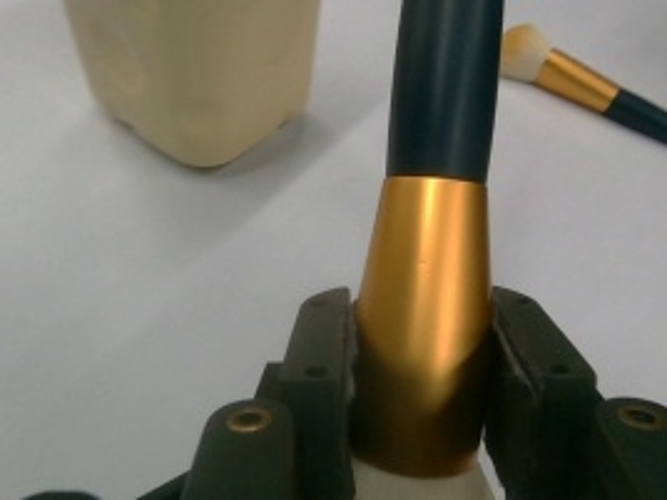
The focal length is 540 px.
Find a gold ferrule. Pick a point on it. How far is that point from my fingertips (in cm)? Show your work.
Where the fingertips would meet: at (413, 329), depth ≈ 11.2 cm
Gold ferrule: at (424, 304), depth ≈ 7.5 cm
Forward = object depth - fingertip depth = 7.5 - 11.2 = -3.7 cm
Right of the fingertips ≈ -0.2 cm
Down from the fingertips ≈ -0.6 cm
Total distance = √(forward² + right² + down²) = √((-3.7)² + (-0.2)² + (-0.6)²) = 3.8 cm
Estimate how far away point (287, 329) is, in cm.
20.5
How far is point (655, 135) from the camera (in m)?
0.32
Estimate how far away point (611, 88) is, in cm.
31.1
